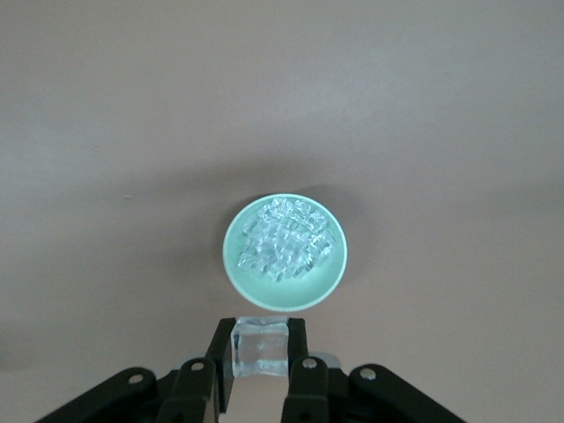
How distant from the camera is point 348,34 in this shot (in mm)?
365

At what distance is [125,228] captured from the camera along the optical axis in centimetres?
42.1

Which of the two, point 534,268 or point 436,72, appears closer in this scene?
point 436,72

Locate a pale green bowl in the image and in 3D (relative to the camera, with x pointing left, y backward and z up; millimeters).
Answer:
(237,274), at (53, -386, -70)

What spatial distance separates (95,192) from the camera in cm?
41.2

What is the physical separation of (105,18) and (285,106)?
21.9cm

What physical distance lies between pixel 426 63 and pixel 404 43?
3.2 cm

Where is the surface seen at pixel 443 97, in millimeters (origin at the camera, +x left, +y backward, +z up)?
(-177, -376, 128)

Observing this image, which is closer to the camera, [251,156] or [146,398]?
[146,398]

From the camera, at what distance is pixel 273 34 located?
36.8 centimetres

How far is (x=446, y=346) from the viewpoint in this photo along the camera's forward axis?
441 mm

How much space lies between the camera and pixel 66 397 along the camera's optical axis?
478 millimetres

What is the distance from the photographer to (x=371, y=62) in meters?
0.37

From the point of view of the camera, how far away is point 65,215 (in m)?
0.42

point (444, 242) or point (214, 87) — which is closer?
point (214, 87)

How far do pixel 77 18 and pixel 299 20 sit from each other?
243 mm

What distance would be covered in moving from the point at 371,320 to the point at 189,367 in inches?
14.27

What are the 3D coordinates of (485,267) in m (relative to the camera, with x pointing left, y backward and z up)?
(-0.247, -0.416, -0.067)
